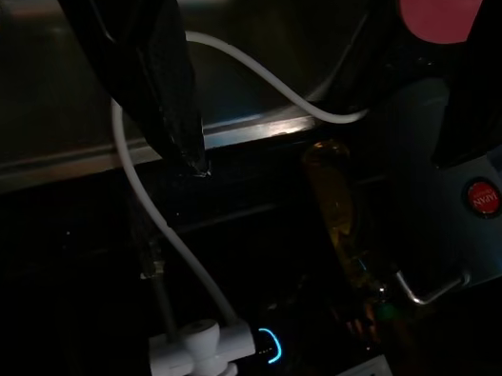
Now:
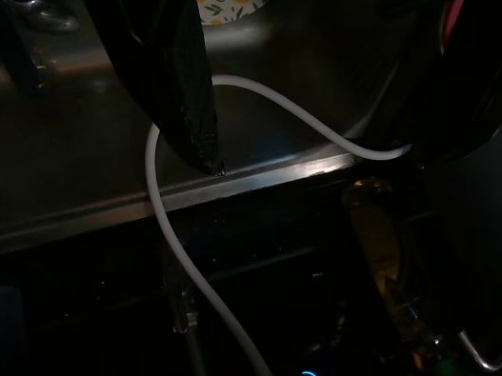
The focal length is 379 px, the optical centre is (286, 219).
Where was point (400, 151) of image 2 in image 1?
[358, 116]
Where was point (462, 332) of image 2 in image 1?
[398, 272]
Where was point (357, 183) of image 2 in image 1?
[317, 144]
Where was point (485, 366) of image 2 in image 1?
[416, 300]
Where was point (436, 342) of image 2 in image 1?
[381, 290]
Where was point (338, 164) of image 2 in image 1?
[300, 125]
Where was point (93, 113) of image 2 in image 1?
[56, 62]
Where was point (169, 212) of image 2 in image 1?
[137, 167]
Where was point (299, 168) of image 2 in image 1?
[263, 127]
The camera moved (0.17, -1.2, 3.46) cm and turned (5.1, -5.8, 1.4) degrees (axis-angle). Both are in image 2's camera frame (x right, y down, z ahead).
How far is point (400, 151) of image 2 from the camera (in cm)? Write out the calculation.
Match in image 1: (358, 116)
Lens distortion: small
Without the rotation = (358, 116) rotated by (-5.1, 5.8, -1.4) degrees = (395, 147)
Disparity in x = 395 - 400 = -5 px, too small to triangulate
Estimated depth ≈ 43.9 cm
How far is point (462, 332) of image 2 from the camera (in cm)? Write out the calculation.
Match in image 1: (398, 272)
Lens distortion: small
Without the rotation = (398, 272) rotated by (-5.1, 5.8, -1.4) degrees = (445, 306)
Disparity in y = 306 - 332 = -26 px
Pixels from centre = 306 - 219 = 87 px
Depth = (focal length · move down - pixels from centre · move ahead) / disparity = (379 · (-1.2) - 87 · 3.46) / (-26) = (-454.8 - 301.02) / (-26) = -755.82 / (-26) = 29.1 cm
